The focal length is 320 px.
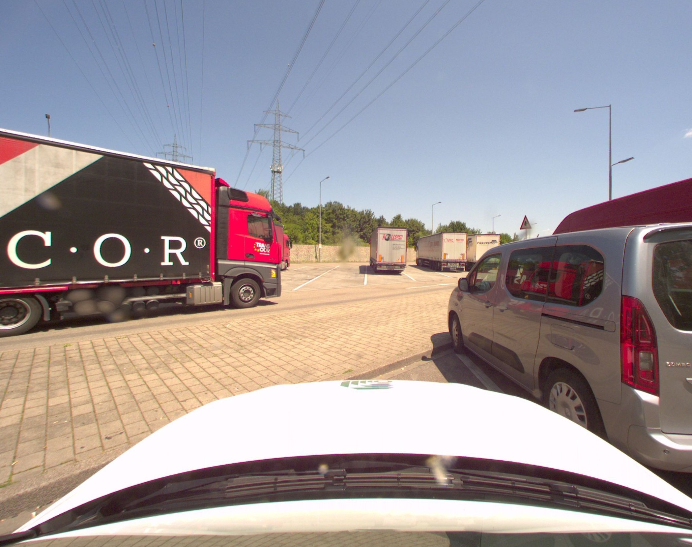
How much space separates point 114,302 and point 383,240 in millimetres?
20751

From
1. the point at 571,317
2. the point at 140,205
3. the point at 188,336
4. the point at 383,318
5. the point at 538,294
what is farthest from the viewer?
the point at 140,205

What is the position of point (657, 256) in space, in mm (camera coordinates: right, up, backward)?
(2294, 124, -2227)

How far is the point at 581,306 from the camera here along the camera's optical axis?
2.30 meters

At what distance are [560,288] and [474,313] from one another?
1.50m

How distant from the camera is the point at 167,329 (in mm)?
6435

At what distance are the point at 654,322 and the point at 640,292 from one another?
0.20 m

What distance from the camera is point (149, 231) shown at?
819 cm

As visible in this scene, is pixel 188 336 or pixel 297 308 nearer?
pixel 188 336

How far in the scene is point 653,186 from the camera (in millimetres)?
4199

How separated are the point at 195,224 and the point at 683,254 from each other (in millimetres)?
9421

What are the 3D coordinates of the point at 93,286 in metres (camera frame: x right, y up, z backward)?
(-6.09, -0.29, -8.09)

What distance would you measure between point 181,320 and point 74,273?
235cm

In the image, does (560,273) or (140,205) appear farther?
(140,205)

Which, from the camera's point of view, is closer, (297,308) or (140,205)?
(140,205)

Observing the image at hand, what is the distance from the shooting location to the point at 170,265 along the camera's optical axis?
334 inches

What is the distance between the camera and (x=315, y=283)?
751 inches

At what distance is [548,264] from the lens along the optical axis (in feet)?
9.13

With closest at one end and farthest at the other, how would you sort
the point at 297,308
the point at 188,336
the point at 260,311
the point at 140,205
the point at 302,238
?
1. the point at 188,336
2. the point at 140,205
3. the point at 260,311
4. the point at 297,308
5. the point at 302,238

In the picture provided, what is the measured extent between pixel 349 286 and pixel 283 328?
37.3ft

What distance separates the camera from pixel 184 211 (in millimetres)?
8711

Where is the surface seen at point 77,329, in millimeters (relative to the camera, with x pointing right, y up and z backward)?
(-5788, -1178, -7300)

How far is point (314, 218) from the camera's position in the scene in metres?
53.2
